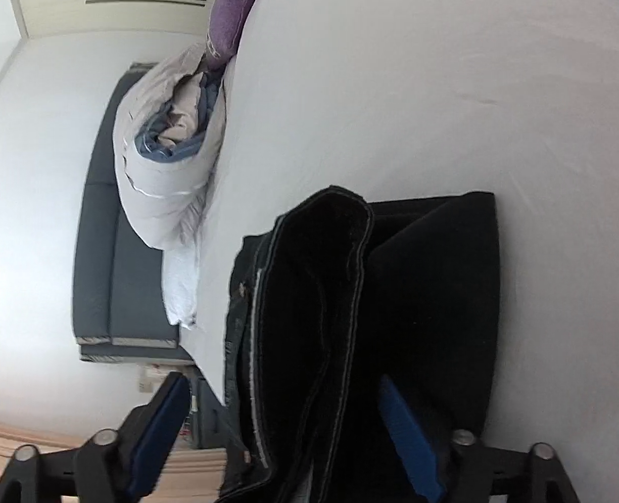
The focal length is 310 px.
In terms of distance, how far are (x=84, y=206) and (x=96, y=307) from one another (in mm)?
572

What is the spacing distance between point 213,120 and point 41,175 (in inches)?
56.70

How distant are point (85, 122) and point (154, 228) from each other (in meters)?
1.32

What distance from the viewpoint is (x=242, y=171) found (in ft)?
1.70

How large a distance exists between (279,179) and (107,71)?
220.3cm

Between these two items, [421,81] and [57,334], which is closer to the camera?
[421,81]

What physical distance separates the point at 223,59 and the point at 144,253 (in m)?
1.03

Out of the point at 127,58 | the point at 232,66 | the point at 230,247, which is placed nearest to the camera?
the point at 230,247

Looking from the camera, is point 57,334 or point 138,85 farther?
point 57,334

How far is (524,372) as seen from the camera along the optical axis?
86 mm

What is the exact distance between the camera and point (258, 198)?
0.41 m

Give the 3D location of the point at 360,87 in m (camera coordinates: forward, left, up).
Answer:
(0.201, -0.038, 0.119)

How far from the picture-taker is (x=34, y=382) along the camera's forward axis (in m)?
1.17

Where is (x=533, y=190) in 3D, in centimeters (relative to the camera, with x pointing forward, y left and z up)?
(9.0, -8.1, 2.5)

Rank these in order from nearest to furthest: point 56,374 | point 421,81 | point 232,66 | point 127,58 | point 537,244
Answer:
point 537,244 < point 421,81 < point 232,66 < point 56,374 < point 127,58

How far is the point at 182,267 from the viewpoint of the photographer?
1.15 metres

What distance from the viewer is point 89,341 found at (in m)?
1.32

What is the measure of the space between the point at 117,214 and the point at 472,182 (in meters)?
1.73

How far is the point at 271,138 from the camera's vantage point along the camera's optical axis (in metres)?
0.39

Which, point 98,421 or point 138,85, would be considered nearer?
point 138,85

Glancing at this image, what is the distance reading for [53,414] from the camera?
3.863 ft

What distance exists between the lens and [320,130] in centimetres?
25.7

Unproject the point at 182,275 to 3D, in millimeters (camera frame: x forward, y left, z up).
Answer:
(1151, 497, -87)
